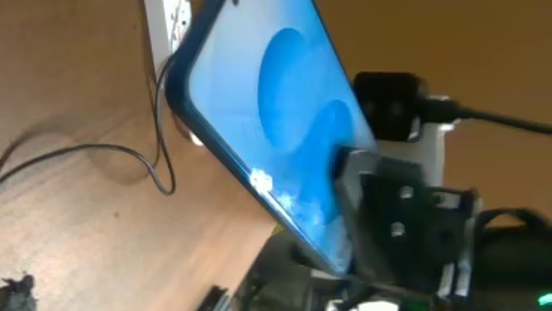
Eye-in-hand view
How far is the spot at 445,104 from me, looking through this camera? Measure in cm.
The depth is 29.4 cm.
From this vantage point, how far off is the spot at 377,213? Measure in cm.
23.4 cm, roughly.
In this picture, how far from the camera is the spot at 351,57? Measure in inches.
The spot at 351,57 sits about 33.8 in away.
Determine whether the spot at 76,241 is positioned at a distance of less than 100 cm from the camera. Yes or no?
Yes.
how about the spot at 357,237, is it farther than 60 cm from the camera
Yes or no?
No.
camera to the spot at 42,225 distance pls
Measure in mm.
The depth is 400 mm.
